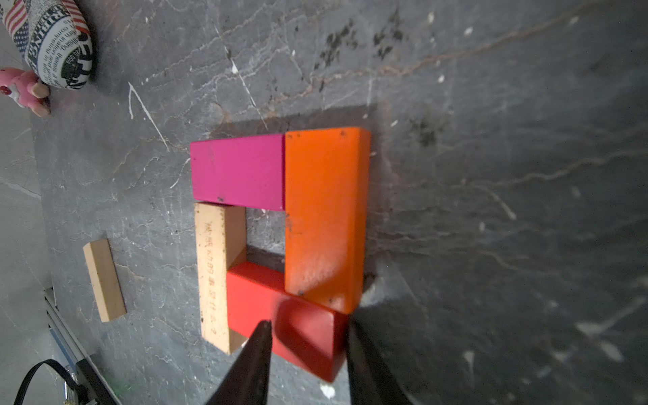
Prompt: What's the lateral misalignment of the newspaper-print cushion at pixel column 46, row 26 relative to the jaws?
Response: Left by 208 millimetres.

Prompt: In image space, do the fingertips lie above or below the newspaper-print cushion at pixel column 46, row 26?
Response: Below.

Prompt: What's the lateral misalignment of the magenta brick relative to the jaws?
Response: Left by 34 millimetres.

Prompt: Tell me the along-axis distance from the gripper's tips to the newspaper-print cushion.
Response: Approx. 150 millimetres.

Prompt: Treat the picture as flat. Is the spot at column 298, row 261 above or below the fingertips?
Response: Above.

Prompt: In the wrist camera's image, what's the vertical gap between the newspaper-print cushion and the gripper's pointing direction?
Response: Up by 125 millimetres.

